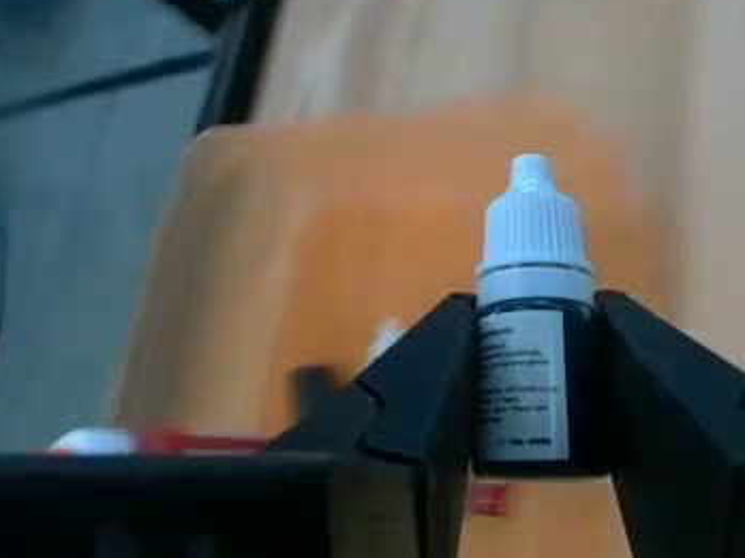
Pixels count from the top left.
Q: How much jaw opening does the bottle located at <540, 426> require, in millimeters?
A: 16 millimeters
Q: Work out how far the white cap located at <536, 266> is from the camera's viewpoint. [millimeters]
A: 96 millimeters
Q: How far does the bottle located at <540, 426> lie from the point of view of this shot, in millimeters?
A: 86 millimeters
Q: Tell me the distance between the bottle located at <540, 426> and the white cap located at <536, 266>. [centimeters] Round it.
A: 2 centimeters
